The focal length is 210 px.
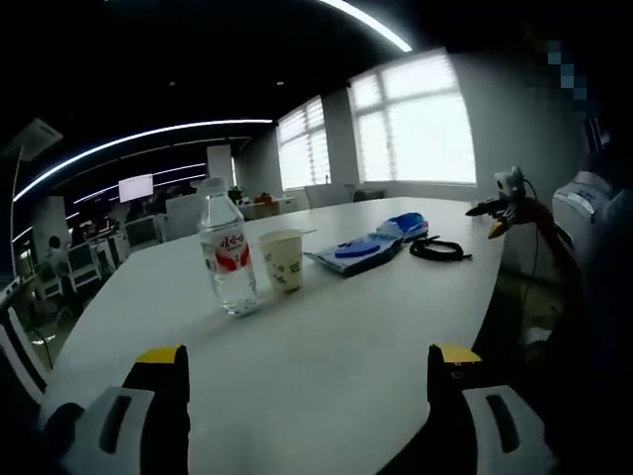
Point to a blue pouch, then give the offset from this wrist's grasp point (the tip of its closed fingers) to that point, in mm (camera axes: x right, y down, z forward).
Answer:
[408,224], offset (264, -126, 413)

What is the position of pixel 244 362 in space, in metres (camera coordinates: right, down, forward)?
(-0.068, 0.108, 0.176)

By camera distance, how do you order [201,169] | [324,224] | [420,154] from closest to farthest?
[324,224] < [420,154] < [201,169]

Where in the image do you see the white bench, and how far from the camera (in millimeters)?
[326,346], 194 millimeters

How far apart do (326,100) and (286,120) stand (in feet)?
4.99

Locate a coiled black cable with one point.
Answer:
(435, 248)

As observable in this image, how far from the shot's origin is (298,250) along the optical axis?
301 millimetres

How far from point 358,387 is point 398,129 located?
297.2cm

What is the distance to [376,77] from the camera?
7.137ft

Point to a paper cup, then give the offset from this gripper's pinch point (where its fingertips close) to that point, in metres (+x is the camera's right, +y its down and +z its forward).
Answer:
[284, 259], offset (-0.040, -0.039, 0.170)

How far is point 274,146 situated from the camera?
472.6 centimetres

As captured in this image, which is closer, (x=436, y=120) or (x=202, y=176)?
(x=436, y=120)

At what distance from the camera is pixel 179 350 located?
0.09 metres

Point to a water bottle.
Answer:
(227, 255)

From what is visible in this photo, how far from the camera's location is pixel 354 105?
2.67 meters

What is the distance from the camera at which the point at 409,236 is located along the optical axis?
0.50m

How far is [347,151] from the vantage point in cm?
301.2

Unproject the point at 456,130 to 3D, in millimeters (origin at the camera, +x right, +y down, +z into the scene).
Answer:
(1620, -1386, 1683)

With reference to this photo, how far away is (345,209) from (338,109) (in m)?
2.63

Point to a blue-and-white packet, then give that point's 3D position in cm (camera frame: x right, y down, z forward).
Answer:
[354, 251], at (7.7, 0.1, 40.2)

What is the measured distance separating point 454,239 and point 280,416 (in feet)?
1.84

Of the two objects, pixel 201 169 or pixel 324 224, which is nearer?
pixel 324 224

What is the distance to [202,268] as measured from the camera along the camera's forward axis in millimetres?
450
